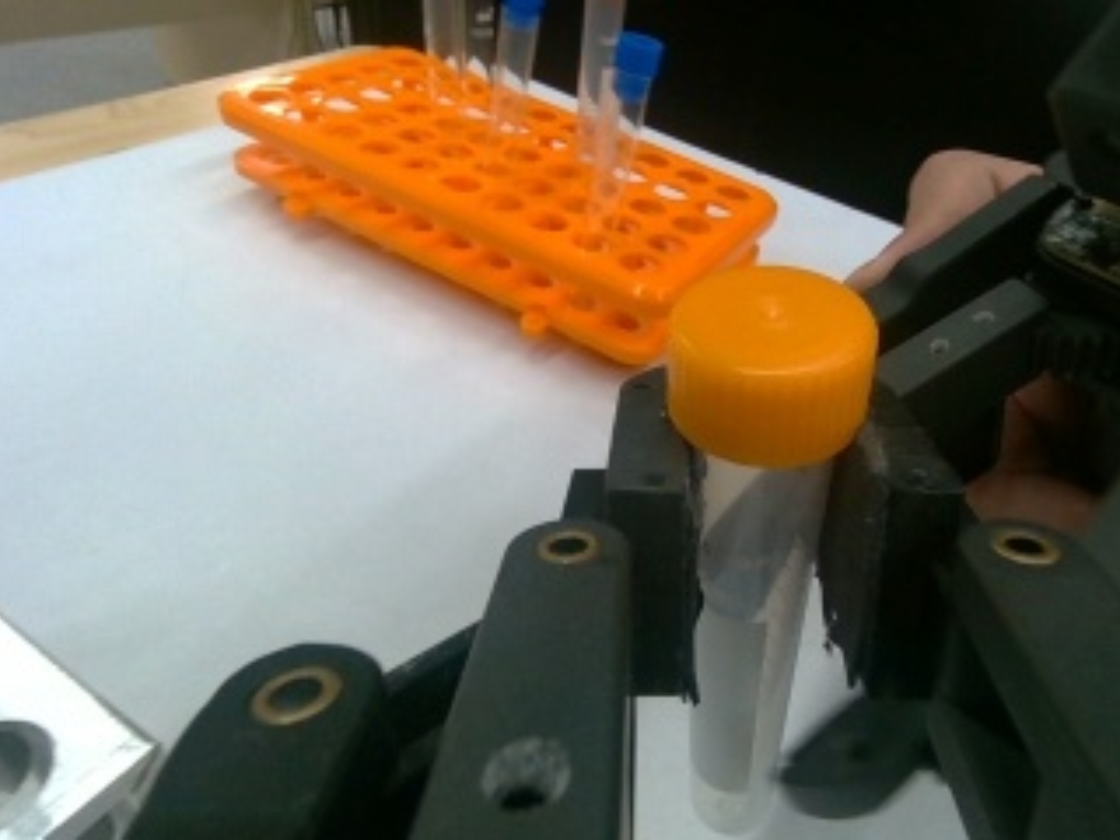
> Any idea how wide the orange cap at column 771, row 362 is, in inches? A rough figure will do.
About 1 in.
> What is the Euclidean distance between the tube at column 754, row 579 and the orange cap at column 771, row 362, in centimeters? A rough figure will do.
approx 3 cm
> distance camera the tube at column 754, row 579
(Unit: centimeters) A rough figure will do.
I'd say 9 cm.
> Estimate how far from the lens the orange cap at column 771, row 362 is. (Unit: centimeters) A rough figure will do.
Roughly 8 cm.
